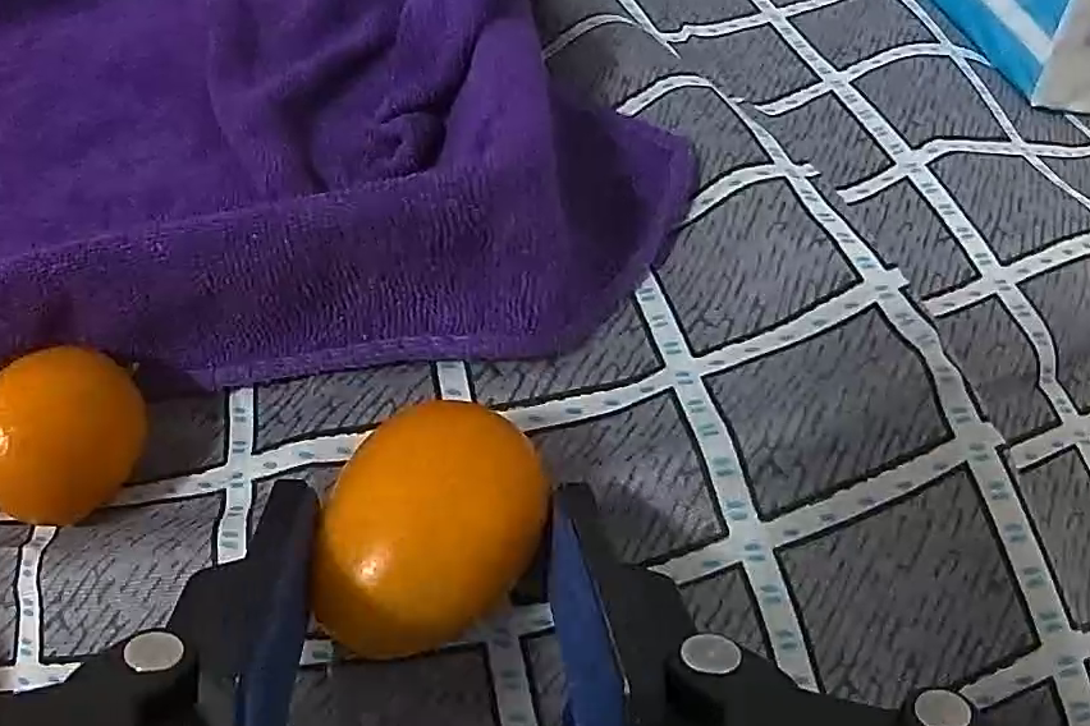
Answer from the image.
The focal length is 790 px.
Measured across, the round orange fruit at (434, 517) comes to 3 centimetres.
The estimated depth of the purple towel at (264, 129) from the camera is 19 centimetres.
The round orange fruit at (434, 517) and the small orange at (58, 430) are 7 centimetres apart.
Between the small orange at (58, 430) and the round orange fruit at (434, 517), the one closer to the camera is the round orange fruit.
